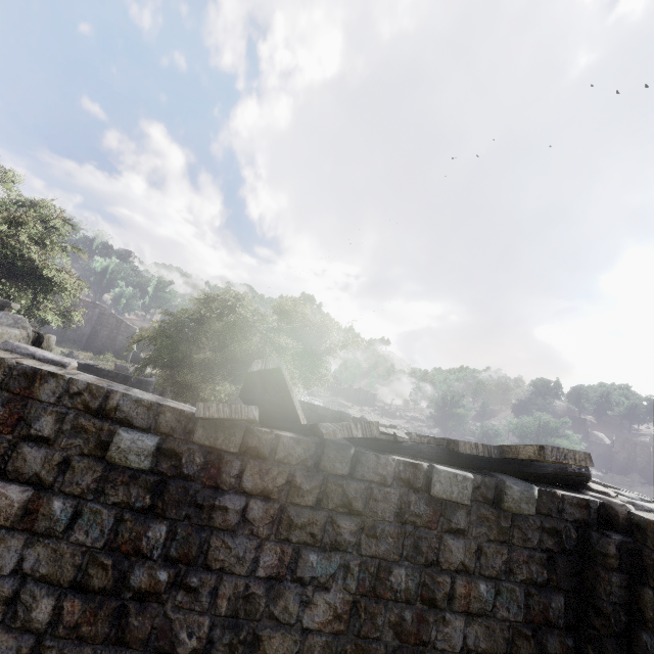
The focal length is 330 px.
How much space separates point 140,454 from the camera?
3.61 m

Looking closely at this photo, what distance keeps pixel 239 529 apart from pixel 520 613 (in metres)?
3.64

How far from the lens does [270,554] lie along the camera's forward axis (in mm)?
3766

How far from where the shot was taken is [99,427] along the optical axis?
12.0 ft

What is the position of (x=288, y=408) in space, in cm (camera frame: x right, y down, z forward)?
(-53, 112, 449)

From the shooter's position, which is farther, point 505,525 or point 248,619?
point 505,525

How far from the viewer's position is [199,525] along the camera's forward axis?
3.70 m

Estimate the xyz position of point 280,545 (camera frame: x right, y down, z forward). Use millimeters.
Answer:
(-540, 2533, 3797)

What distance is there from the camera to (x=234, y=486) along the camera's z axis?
3826mm

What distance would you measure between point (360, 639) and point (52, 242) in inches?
925

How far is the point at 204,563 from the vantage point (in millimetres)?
3641

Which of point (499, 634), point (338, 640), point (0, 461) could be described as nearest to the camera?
point (0, 461)

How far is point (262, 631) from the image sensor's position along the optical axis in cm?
362

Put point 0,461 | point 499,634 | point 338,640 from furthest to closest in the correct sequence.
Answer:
point 499,634 > point 338,640 > point 0,461

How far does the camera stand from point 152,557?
356cm

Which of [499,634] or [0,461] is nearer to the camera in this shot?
[0,461]

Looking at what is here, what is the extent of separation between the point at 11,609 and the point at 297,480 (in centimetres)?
303

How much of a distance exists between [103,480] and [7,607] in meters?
1.36

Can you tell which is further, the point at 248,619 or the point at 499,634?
the point at 499,634

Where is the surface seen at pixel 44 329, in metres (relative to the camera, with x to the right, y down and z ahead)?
(-34.51, 0.31, 39.94)

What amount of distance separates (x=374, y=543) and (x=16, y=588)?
12.3ft

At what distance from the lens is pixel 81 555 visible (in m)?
3.44

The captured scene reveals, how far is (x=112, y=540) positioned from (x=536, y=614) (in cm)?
514
